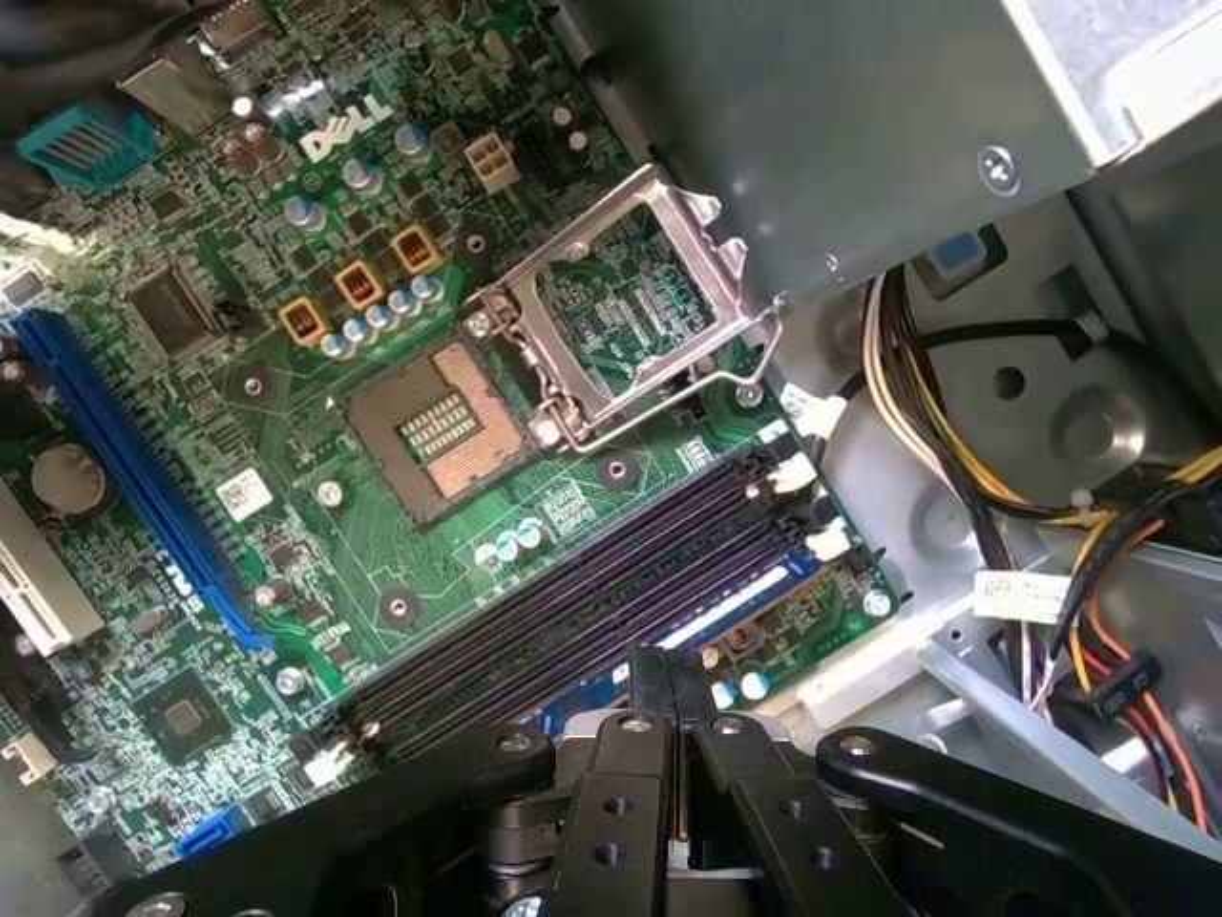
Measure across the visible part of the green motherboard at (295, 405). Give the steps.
Physical size ≈ 15.4 cm
Endpoints: (122, 184), (464, 620)
Apparent size = √((464 − 122)² + (620 − 184)²) = 554 px
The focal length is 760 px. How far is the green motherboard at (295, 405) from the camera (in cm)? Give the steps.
Depth = focal length × physical size / apparent size = 760 × 15.4 / 554 = 21.1 cm
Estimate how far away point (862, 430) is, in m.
0.23
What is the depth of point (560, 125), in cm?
19.8
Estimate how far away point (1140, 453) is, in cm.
23.0
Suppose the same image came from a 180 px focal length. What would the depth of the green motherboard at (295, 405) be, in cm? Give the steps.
Depth = focal length × physical size / apparent size = 180 × 15.4 / 554 = 5.0 cm
